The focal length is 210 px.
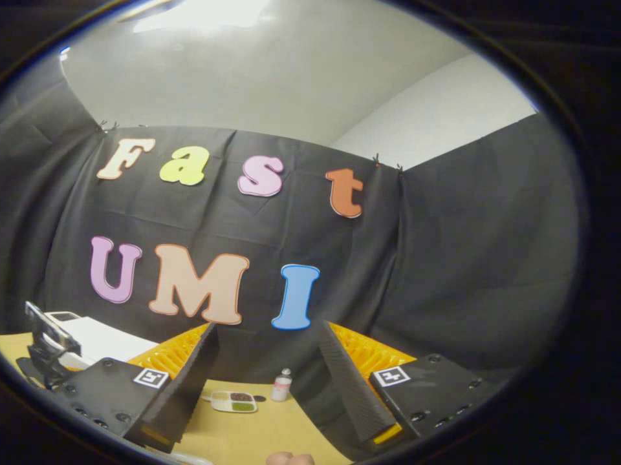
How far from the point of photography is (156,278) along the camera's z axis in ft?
1.96

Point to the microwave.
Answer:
[98,340]

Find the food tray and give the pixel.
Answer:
(233, 401)

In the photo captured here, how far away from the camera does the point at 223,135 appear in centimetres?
83.9

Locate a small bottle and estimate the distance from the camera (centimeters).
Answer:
[280, 385], 52.8 centimeters

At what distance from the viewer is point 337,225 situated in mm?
893

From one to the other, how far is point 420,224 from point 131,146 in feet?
4.76

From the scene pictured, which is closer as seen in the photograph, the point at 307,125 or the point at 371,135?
the point at 371,135

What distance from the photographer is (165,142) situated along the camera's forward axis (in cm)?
73.4

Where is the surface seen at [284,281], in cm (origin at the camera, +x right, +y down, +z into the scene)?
(-9.4, 21.3, 76.9)

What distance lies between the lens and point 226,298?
2.223 feet

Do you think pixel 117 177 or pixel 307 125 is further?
pixel 307 125

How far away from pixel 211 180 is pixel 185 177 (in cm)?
12.0

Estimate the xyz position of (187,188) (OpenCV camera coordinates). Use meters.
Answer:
(-0.501, -0.215, 0.726)

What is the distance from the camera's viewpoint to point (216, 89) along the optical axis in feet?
4.48

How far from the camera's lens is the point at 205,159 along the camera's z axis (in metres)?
0.78

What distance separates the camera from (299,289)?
78.1cm

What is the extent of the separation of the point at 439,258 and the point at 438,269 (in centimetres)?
4.7

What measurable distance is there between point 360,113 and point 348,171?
3.962 ft

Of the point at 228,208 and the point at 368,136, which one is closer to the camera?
the point at 228,208
